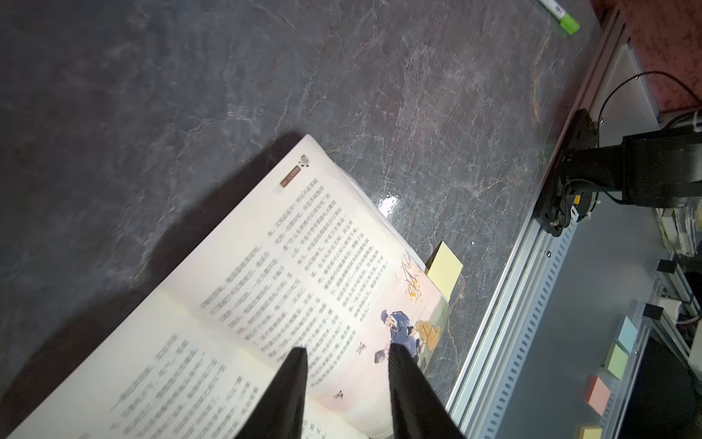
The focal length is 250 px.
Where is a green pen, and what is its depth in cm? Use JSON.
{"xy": [566, 22], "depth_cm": 37.3}
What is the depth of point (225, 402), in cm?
19.2
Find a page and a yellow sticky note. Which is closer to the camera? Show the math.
Page: at (296, 275), depth ~ 20.6 cm
Yellow sticky note: at (444, 270), depth ~ 31.0 cm
Depths: 20.6 < 31.0
Closer: page
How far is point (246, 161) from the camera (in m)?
0.211
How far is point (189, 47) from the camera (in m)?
0.190
